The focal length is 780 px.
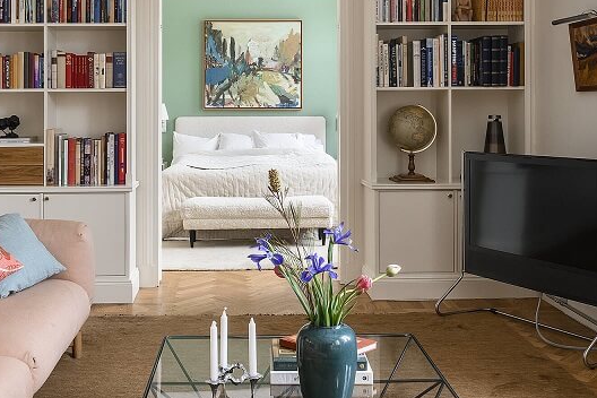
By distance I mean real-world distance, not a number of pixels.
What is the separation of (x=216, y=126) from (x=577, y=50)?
4.90 m

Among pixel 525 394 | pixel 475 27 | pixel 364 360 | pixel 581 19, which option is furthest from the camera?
pixel 475 27

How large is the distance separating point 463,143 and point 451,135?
6.7 inches

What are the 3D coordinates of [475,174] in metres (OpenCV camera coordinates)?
(0.96, -0.14, 4.41)

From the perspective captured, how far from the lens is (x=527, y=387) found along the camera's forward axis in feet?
11.2

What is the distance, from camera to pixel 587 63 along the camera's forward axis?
4057 mm

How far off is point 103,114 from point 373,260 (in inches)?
76.1

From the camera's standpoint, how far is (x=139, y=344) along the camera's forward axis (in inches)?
153

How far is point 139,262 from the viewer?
16.6 feet

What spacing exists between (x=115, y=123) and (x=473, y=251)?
90.9 inches

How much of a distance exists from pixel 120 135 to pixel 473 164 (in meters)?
2.06

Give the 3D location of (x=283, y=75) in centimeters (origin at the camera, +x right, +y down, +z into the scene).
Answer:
(-17, -137, 853)

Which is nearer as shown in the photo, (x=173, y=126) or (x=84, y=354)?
(x=84, y=354)

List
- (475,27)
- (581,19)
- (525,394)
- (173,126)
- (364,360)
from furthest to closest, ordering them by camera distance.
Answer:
(173,126) > (475,27) > (581,19) > (525,394) > (364,360)

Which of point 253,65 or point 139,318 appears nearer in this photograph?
point 139,318

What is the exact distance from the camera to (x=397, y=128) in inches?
192

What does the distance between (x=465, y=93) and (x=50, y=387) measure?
3.12 metres

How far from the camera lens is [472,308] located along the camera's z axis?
4.73 meters

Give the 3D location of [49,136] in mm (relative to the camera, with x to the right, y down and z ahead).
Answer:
(-1500, -377, 4591)

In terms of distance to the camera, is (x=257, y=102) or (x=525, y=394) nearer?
(x=525, y=394)

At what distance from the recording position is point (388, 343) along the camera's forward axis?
9.39ft

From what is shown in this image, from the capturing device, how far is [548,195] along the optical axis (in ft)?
12.9

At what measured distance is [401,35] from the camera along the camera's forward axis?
4.99 metres
